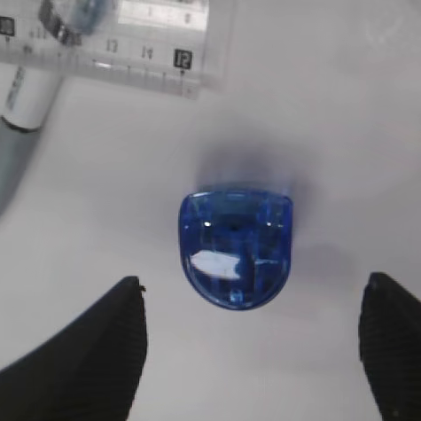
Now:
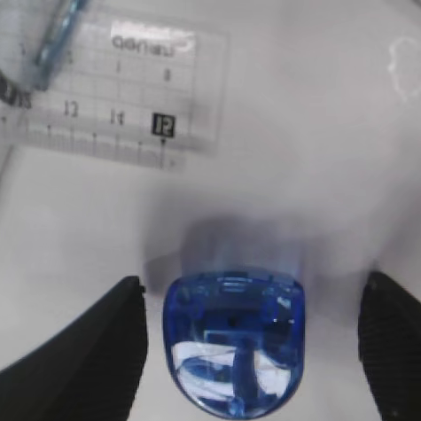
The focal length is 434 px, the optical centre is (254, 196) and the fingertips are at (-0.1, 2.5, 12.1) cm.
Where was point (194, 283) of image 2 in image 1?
[203, 196]
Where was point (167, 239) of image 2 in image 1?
[183, 164]
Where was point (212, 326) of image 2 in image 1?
[217, 230]
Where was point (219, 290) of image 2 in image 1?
[223, 199]
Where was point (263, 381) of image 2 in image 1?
[258, 276]
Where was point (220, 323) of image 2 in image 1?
[224, 229]
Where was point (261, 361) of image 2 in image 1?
[257, 258]
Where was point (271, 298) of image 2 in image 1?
[265, 205]
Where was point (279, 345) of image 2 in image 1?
[271, 245]
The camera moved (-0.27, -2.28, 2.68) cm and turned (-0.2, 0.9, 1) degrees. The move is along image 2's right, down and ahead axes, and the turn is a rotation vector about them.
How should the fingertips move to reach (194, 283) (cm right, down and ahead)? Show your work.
In image 1: (203, 196)
Lens distortion: small
Without the rotation = (203, 196) rotated by (0.2, -0.9, -1) degrees = (196, 195)
Shift in y = 195 − 283 = -88 px
Pixels from centre = 195 − 196 = -1 px
Depth = (focal length × move down − pixels from centre × move ahead) / shift = (434 × (-2.28) − (-1) × 2.68) / (-88) = (-989.52 − (-2.68)) / (-88) = -986.84 / (-88) = 11.2 cm
Right of the camera = (x − centre x) × depth / focal length = (194 − 254) × 11.2 / 434 = -1.5 cm
Down from the camera = (y − centre y) × depth / focal length = (283 − 196) × 11.2 / 434 = 2.2 cm
From the fingertips = (right, down, depth) − fingertips = (-1.5, 2.2, 11.2) − (-0.1, 2.5, 12.1) = (-1.4, -0.3, -0.9) cm
Between the fingers? yes
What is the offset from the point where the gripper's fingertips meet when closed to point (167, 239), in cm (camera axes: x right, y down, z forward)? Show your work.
In image 1: (183, 164)
Lens distortion: small
Without the rotation = (183, 164) rotated by (0.2, -0.9, -1) degrees = (175, 164)
Shift in y = 164 − 239 = -75 px
Pixels from centre = 164 − 196 = -32 px
Depth = (focal length × move down − pixels from centre × move ahead) / shift = (434 × (-2.28) − (-32) × 2.68) / (-75) = (-989.52 − (-85.76)) / (-75) = -903.76 / (-75) = 12.1 cm
Right of the camera = (x − centre x) × depth / focal length = (167 − 254) × 12.1 / 434 = -2.4 cm
Down from the camera = (y − centre y) × depth / focal length = (239 − 196) × 12.1 / 434 = 1.2 cm
From the fingertips = (right, down, depth) − fingertips = (-2.4, 1.2, 12.1) − (-0.1, 2.5, 12.1) = (-2.3, -1.3, 0.0) cm
Between the fingers? maybe
